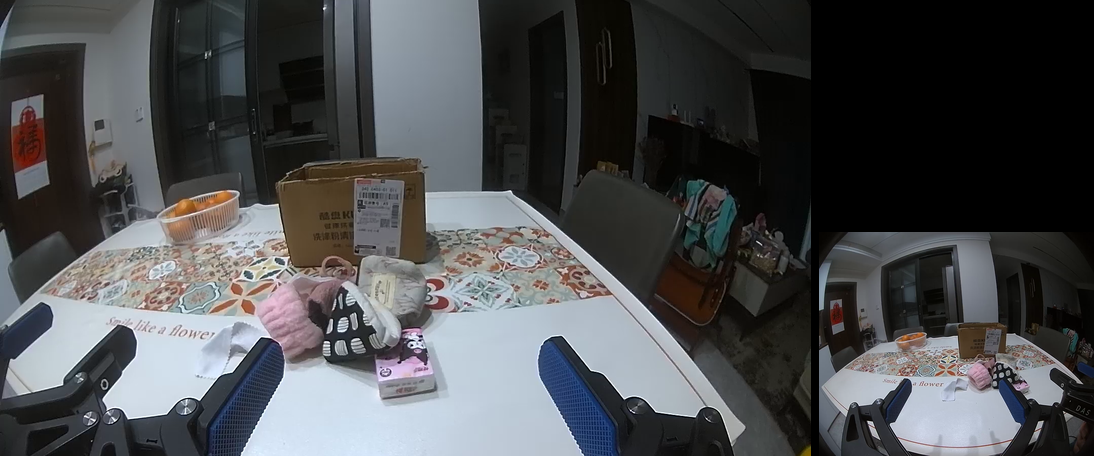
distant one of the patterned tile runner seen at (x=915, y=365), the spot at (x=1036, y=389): patterned tile runner seen at (x=915, y=365)
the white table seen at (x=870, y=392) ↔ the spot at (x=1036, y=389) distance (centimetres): 61.1
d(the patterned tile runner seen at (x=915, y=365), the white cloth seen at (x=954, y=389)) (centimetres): 27.5
